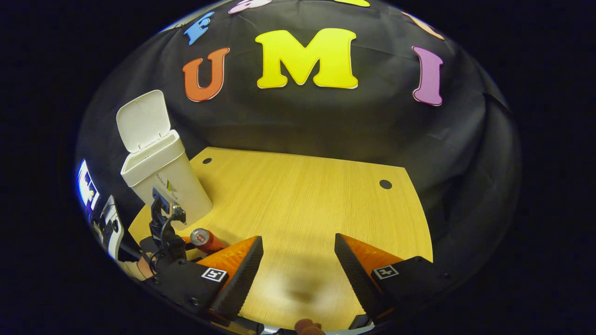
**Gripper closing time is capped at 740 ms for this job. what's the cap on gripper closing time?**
740 ms

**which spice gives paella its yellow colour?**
saffron

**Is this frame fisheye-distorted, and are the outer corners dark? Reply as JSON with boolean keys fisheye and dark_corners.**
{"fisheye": true, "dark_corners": true}

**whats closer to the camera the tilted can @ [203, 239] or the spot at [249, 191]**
The tilted can @ [203, 239].

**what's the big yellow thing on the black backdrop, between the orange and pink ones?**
It's a yellow cutout of the letter M.

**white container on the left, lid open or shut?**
open

